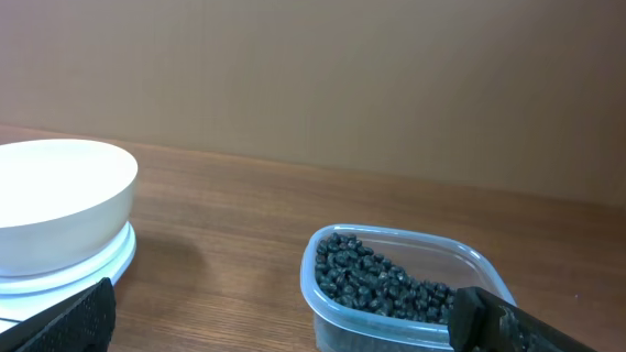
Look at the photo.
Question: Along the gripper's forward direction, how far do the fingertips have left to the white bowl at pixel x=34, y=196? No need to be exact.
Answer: Approximately 25 cm

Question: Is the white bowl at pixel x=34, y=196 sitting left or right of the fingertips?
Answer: Left

